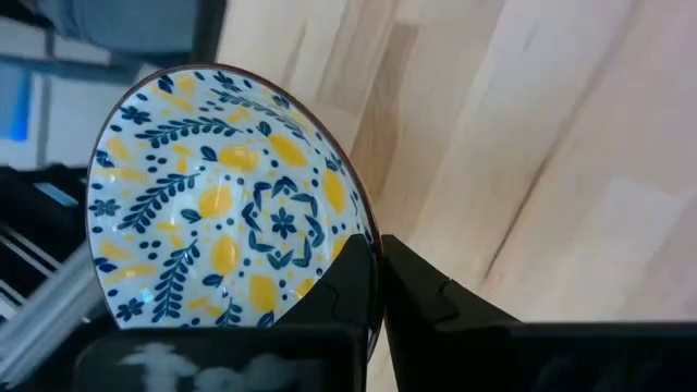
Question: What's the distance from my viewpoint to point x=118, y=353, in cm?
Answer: 3.3 cm.

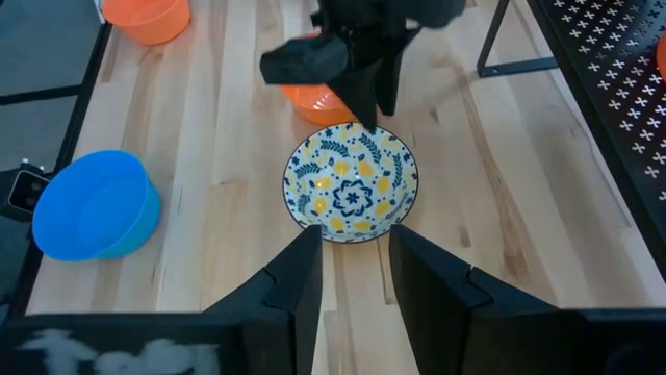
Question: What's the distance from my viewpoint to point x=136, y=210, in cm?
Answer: 37.1 cm.

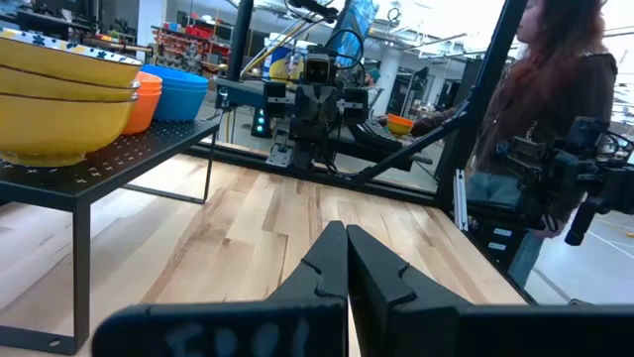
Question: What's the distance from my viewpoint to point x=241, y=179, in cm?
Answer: 54.4 cm.

